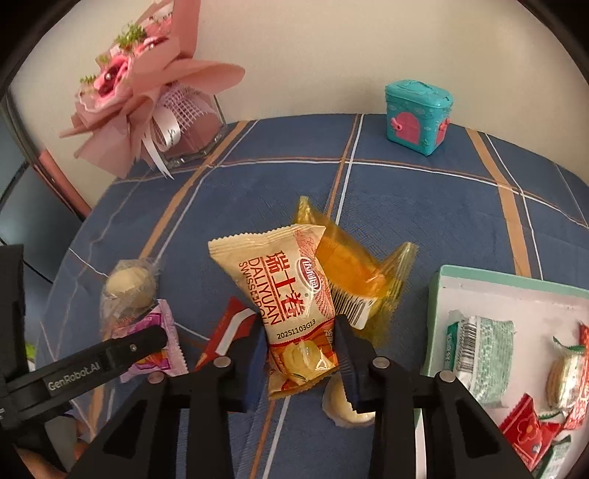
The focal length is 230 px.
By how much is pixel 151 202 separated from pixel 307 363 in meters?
0.353

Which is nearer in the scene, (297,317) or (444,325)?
(297,317)

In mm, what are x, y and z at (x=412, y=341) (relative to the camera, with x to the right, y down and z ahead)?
(82, 59, 141)

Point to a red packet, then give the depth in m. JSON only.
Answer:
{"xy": [228, 328], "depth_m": 0.150}

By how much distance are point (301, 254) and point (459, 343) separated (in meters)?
0.114

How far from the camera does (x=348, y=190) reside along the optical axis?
222 millimetres

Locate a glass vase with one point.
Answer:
[205, 132]

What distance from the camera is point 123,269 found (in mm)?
172

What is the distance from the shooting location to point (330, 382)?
13.7 cm

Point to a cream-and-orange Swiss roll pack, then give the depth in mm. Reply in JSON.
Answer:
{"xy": [291, 295], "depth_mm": 106}

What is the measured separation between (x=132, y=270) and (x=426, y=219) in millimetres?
285

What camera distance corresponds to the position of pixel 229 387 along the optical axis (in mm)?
66

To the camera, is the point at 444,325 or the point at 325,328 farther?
the point at 444,325

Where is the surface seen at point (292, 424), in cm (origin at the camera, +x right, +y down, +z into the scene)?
(-0.5, 11.5, 12.8)

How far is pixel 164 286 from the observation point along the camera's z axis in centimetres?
21.2

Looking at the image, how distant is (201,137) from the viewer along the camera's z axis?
1.065 feet

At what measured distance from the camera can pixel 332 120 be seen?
319mm

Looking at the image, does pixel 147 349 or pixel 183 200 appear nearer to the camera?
pixel 147 349

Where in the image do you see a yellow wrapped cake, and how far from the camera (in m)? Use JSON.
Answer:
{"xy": [346, 265], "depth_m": 0.133}

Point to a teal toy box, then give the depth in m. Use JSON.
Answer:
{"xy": [418, 114], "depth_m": 0.197}

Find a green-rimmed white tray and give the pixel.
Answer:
(438, 295)

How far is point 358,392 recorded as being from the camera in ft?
0.207

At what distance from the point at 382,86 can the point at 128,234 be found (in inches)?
18.45
